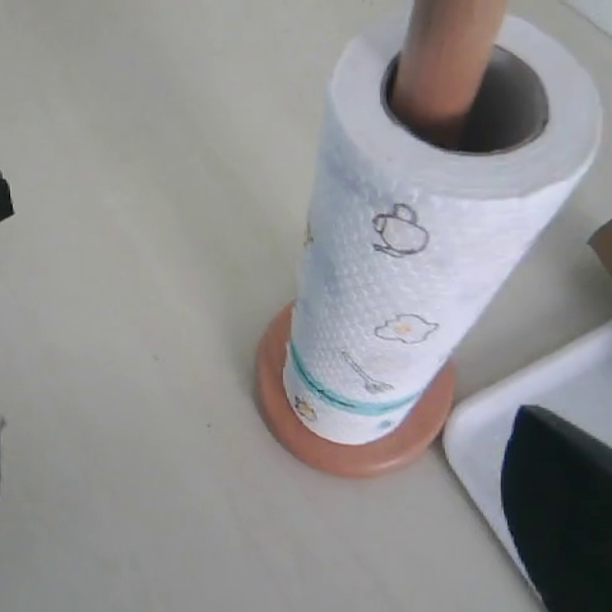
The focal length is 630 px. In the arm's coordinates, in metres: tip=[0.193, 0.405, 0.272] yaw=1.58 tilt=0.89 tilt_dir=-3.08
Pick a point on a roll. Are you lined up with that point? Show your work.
Roll: at (420, 228)
Going straight down, the gripper lands at: (276, 583)
Offset right in the picture ≈ 0.045 m
Offset up in the picture ≈ 0.071 m
Picture right, in the arm's axes = (cos(yaw), sin(yaw)) = (cos(1.58), sin(1.58)) = (-0.009, 1.000)
Picture up, in the arm's axes = (-sin(yaw), cos(yaw)) = (-1.000, -0.009)
Move = offset right × picture right + offset up × picture up = 0.045 × (-0.009, 1.000) + 0.071 × (-1.000, -0.009) = (-0.071, 0.044) m
Goal = tip + move = (0.193, 0.405) + (-0.071, 0.044) = (0.122, 0.449) m
Length of the move = √((-0.071)² + 0.044²) = 0.084 m
Lined up (within 0.02 m)? 0.084 ≥ 0.02, so no
